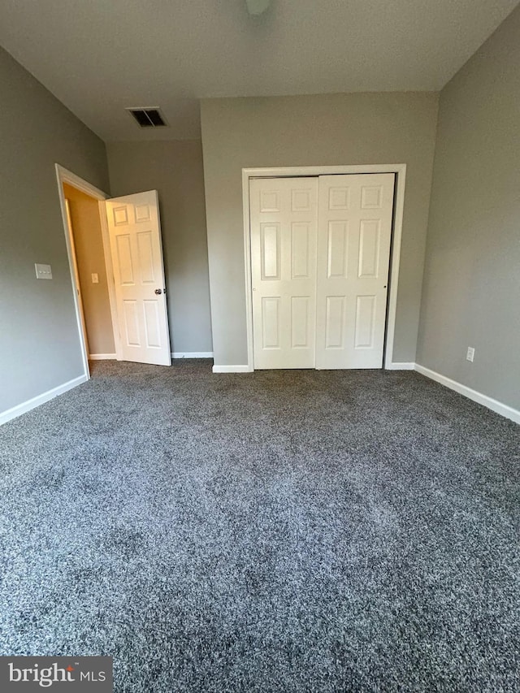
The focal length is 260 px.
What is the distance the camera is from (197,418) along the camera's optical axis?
6.31ft

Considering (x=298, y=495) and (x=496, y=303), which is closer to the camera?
(x=298, y=495)

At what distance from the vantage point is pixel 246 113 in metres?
2.56

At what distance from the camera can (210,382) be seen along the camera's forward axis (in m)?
2.70

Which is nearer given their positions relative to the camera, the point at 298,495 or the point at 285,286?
the point at 298,495

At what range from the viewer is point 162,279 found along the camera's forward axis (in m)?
3.21

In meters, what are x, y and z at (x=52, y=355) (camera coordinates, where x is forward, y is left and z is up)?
(2.41, 1.89, -0.08)

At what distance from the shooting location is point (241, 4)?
5.66 ft

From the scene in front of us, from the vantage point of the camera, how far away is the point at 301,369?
3.04 meters

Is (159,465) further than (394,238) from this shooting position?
No

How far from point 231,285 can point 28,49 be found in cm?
231

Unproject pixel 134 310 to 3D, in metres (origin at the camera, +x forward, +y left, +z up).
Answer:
(3.42, 1.63, 0.46)

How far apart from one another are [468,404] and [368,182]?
2.25m

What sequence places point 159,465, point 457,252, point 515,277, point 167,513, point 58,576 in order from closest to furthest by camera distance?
1. point 58,576
2. point 167,513
3. point 159,465
4. point 515,277
5. point 457,252

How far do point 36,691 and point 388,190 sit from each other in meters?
3.61

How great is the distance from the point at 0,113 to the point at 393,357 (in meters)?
4.00

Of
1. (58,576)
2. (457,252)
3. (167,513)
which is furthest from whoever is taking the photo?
(457,252)

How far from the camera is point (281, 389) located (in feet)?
8.01

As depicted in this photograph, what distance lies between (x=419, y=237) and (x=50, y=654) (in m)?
3.53

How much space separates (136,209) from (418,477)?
3721mm

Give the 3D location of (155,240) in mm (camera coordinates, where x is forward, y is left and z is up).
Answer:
(3139, 1240, 1264)

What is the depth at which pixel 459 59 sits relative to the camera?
84.6 inches

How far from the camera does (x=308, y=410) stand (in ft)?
6.58
